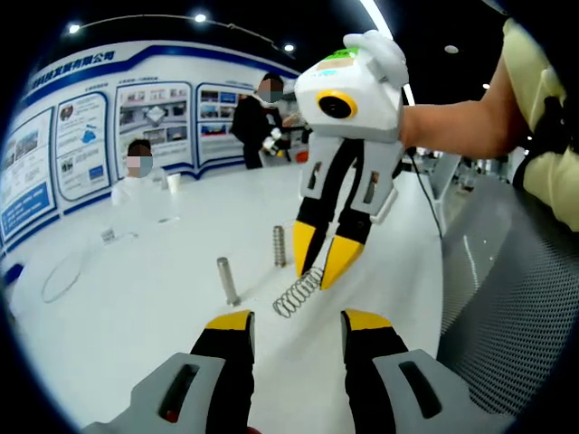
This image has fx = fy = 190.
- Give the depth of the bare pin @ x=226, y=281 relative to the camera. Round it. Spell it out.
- eighteen centimetres
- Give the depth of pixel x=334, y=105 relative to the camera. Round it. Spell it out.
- ten centimetres
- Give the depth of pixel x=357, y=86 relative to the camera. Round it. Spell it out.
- nine centimetres
